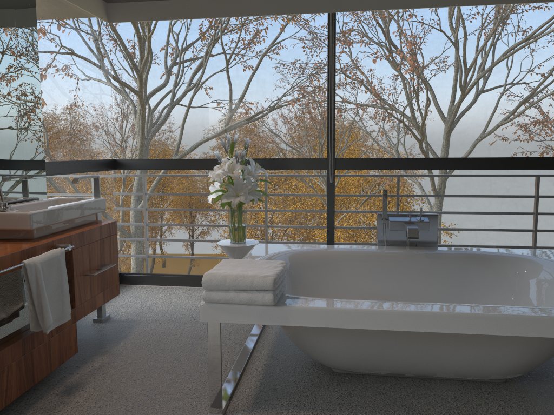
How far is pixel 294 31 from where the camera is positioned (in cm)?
580

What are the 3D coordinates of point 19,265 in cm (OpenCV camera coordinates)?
(-109, 26, 203)

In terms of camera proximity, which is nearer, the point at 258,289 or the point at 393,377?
the point at 258,289

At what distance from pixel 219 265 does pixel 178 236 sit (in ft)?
13.4

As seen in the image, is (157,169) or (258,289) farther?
(157,169)

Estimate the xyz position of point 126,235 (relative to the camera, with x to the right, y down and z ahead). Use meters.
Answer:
(-5.26, 1.16, 16.76)

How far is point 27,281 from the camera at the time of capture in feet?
6.89

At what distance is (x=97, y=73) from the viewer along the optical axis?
6.07 meters

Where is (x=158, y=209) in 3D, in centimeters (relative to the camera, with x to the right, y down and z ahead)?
(-207, 12, 840)

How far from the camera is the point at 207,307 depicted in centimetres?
203

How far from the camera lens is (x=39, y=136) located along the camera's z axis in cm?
300

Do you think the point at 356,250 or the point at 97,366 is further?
the point at 356,250

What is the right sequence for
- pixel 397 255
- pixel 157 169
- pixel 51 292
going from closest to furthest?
pixel 51 292, pixel 397 255, pixel 157 169

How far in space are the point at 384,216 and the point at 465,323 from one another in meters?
1.38

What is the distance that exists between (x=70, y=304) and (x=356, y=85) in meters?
4.18

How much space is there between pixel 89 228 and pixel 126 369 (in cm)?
81

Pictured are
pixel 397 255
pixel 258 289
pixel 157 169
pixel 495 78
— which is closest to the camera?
pixel 258 289

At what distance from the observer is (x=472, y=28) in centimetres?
535

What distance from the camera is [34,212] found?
92.1 inches

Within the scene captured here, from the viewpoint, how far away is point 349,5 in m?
3.60

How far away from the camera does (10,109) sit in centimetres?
272

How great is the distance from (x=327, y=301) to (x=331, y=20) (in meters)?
2.43

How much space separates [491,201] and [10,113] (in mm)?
4486
